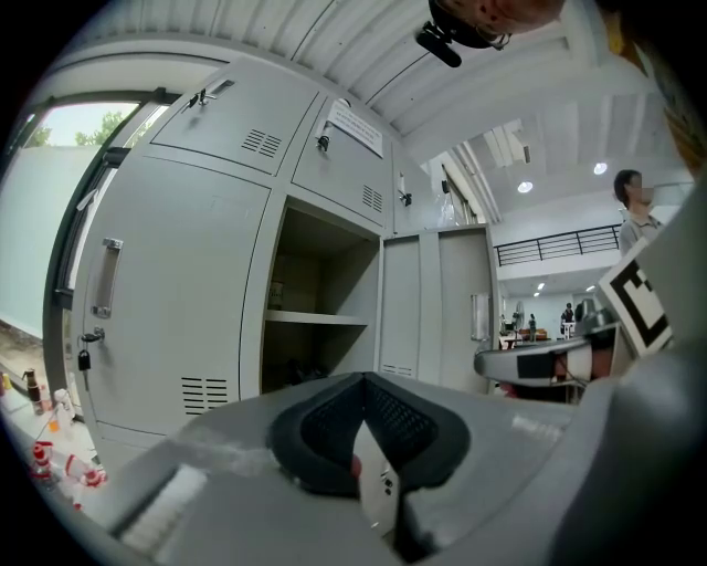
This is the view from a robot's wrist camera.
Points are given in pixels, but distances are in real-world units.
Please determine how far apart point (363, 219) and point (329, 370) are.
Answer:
about 0.490 m
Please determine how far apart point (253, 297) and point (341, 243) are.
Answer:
about 0.307 m
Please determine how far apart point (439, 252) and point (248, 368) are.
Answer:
about 0.406 m
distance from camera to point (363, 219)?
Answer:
about 0.378 m
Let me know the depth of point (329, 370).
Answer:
about 0.533 m
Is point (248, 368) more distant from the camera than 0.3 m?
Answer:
no
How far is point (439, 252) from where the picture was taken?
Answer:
about 0.331 m
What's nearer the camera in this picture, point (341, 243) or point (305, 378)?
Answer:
point (305, 378)
